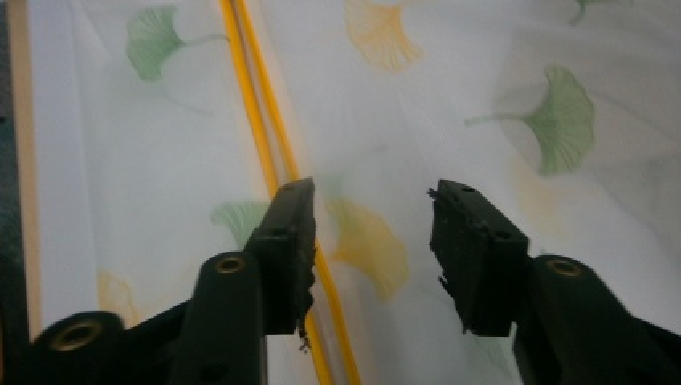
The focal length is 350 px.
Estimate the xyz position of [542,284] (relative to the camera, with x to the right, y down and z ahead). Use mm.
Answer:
(38, 17, 65)

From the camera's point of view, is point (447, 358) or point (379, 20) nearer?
point (447, 358)

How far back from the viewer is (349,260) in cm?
17.6

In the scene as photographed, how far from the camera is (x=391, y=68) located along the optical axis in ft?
0.701

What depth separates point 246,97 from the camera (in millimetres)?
201

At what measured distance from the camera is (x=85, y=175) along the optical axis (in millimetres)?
179

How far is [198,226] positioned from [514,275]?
148 millimetres

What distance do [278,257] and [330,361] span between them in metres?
0.108

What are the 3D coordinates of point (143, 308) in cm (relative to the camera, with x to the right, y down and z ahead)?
(-9.1, 5.4, 16.1)

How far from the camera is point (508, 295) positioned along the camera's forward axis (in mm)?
75

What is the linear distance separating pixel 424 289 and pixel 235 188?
0.110 metres

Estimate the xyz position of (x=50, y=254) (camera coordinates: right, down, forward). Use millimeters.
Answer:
(-138, 30, 166)

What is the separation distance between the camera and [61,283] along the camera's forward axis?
0.162 metres

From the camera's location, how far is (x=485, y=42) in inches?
8.83

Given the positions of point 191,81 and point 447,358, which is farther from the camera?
point 191,81

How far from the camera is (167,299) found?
0.163 metres

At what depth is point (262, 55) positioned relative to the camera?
21.1 cm

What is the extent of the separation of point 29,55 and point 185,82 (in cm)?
9.0

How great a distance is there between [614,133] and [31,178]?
32.7cm

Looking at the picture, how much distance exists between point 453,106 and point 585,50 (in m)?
0.106
